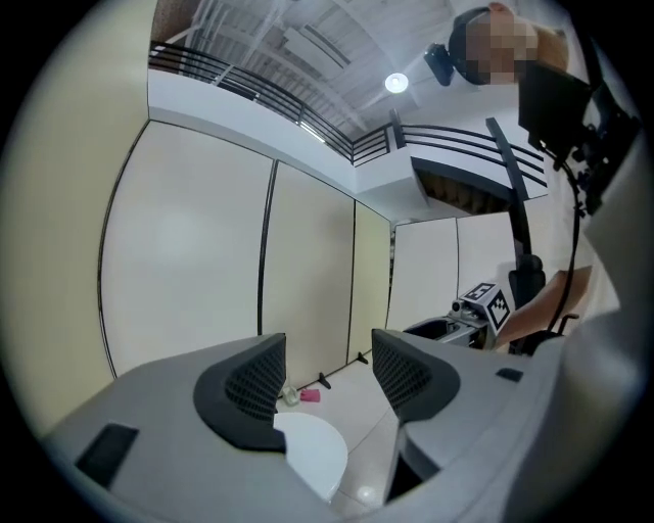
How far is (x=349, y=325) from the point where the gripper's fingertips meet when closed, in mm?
1492

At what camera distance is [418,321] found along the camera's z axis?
66.14 inches

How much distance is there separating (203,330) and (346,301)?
1148 mm

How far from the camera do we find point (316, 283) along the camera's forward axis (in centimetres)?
117.7

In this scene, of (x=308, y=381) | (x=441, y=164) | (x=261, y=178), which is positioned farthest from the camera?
(x=441, y=164)

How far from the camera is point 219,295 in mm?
707

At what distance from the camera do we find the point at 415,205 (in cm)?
280.5

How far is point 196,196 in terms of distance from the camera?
626 millimetres

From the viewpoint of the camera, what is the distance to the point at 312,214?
1.165m

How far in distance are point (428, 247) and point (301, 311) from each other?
1.709 metres

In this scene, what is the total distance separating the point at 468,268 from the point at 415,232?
0.819 m

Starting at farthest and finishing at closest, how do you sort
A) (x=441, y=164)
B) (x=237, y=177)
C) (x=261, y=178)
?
(x=441, y=164), (x=261, y=178), (x=237, y=177)

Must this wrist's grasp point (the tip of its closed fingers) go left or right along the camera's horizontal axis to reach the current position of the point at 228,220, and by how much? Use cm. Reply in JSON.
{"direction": "left", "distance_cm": 55.8}

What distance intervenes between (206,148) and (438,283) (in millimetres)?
2423

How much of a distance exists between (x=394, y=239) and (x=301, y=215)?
155.7 cm

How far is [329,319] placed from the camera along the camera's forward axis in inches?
49.89

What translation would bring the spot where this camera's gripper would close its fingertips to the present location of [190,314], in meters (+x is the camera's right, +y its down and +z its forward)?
(-0.695, 0.228, 0.483)

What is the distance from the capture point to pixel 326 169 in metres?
2.196

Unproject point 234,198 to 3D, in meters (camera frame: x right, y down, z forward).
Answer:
(-0.536, -0.342, 0.771)

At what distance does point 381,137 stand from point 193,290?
372.8 centimetres

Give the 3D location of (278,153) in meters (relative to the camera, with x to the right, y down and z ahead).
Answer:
(-0.604, -1.277, 1.619)

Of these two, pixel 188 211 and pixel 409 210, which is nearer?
pixel 188 211

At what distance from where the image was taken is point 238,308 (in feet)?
2.546

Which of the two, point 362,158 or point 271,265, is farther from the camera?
point 362,158

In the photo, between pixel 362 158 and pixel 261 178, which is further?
pixel 362 158

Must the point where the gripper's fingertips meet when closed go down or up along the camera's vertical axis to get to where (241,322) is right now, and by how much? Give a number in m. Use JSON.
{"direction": "down", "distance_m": 0.318}

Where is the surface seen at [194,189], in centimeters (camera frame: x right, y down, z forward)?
(-69.6, -35.9, 61.4)
